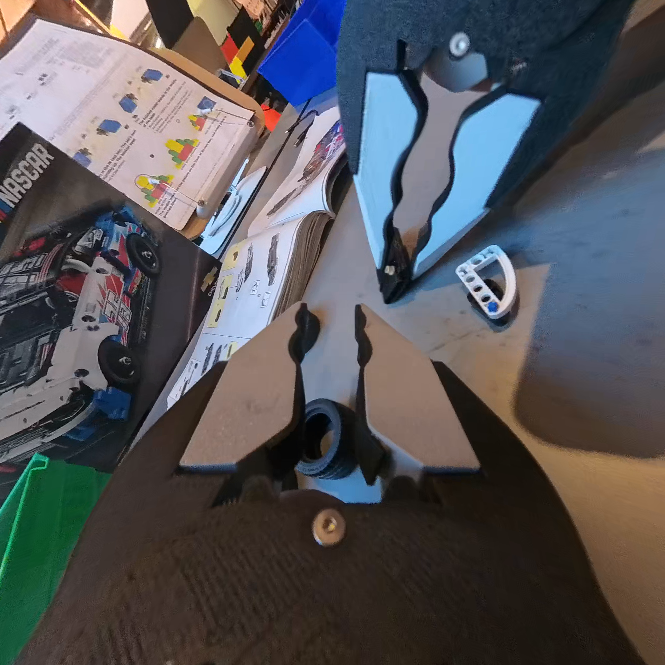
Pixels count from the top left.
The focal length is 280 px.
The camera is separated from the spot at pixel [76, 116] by 45 cm.
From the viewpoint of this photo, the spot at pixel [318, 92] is 58 cm away.
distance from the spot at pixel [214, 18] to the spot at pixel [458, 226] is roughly 738 cm
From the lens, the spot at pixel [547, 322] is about 13 cm away.
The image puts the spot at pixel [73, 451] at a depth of 36 cm.
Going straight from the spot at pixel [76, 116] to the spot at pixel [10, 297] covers 35 cm.
